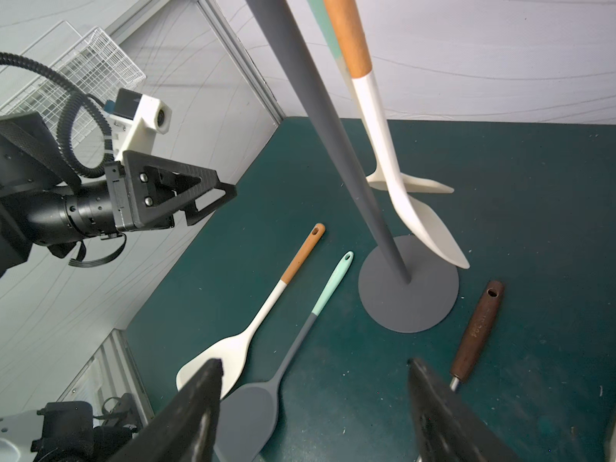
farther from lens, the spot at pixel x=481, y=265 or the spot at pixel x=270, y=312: The spot at pixel x=270, y=312.
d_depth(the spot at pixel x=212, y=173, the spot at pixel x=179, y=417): 200mm.
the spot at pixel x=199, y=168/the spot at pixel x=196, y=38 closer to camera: The spot at pixel x=199, y=168.
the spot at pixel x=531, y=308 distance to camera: 299mm.
